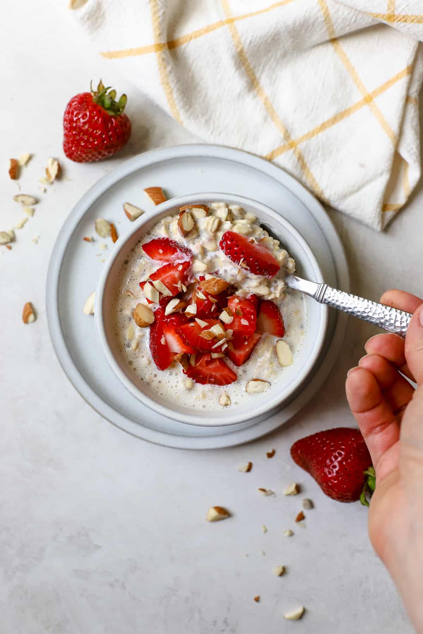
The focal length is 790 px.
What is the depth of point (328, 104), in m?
0.491
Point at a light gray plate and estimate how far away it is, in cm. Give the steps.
Position in the image: (87, 269)
Endpoints: (89, 403), (262, 160)
Apparent size = sqrt((262 - 89)^2 + (403 - 160)^2) = 298 px
Real size: about 18.8 cm
Distance = focal length * real size / apparent size = 790 * 18.8 / 298 = 49.8 cm
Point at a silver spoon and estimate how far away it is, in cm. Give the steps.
Position in the image: (353, 305)
Endpoints: (284, 279), (408, 326)
Apparent size = sqrt((408 - 284)^2 + (326 - 279)^2) = 133 px
Real size: about 7.3 cm
Distance = focal length * real size / apparent size = 790 * 7.3 / 133 = 43.4 cm
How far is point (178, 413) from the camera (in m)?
0.452
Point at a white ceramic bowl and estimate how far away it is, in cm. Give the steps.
Position in the image: (288, 373)
Endpoints: (96, 293), (323, 339)
Apparent size = sqrt((323 - 96)^2 + (339 - 293)^2) = 232 px
Real size: about 13.3 cm
Distance = focal length * real size / apparent size = 790 * 13.3 / 232 = 45.3 cm
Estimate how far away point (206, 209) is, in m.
0.454
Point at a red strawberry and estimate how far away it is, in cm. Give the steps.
Position in the image: (95, 125)
Endpoints: (77, 162), (113, 90)
Apparent size = sqrt((113 - 77)^2 + (162 - 90)^2) = 80 px
Real size: about 5.0 cm
Distance = focal length * real size / apparent size = 790 * 5.0 / 80 = 49.4 cm
